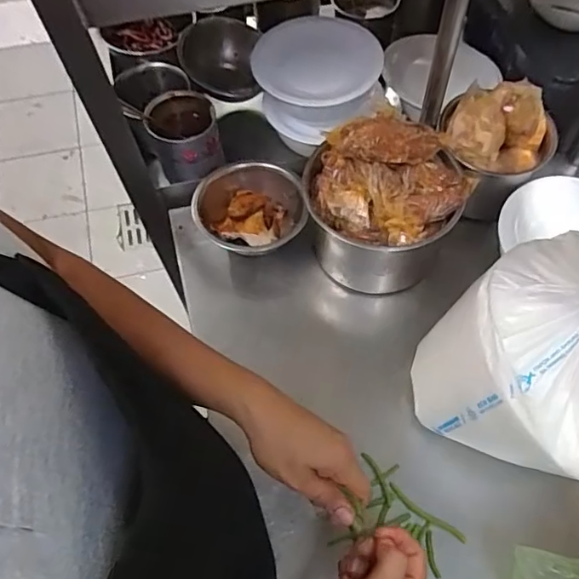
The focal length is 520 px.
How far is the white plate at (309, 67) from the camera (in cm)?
75.8
